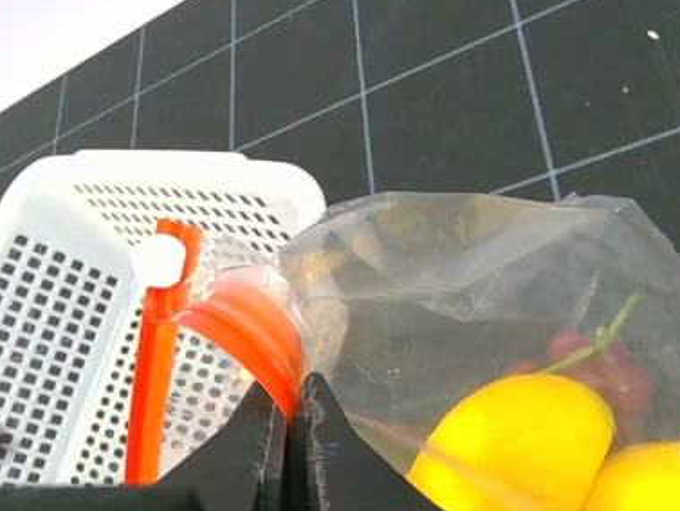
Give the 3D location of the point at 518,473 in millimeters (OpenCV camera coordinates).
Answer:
(60, 74, 237)

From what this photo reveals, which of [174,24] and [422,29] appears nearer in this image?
[422,29]

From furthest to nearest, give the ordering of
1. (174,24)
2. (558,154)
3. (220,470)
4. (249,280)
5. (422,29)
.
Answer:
(174,24) > (422,29) > (558,154) > (249,280) > (220,470)

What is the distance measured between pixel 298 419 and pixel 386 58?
39.4 cm

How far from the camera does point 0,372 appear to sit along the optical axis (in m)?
0.424

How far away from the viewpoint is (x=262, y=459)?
95 mm

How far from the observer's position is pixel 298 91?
508 millimetres

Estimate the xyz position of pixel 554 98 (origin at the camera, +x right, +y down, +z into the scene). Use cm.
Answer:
(11.7, -8.5, 40.0)

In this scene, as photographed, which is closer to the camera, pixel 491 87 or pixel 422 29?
pixel 491 87

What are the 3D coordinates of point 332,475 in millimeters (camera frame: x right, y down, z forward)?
(-1, 28, 88)

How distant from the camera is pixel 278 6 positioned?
22.05 inches

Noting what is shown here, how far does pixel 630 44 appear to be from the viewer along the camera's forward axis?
15.34 inches

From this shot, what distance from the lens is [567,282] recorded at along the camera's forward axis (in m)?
0.324

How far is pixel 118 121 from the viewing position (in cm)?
61.0

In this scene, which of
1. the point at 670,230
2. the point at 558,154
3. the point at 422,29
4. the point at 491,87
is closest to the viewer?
the point at 670,230

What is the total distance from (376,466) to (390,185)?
1.138ft

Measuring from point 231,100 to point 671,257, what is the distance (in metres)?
0.337

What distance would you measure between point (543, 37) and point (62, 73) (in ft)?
1.584

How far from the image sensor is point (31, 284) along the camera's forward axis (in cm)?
43.3

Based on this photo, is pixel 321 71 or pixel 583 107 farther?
pixel 321 71

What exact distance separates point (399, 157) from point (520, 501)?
25.0 centimetres

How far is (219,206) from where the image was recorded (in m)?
0.375

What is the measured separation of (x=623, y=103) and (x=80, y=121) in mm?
469
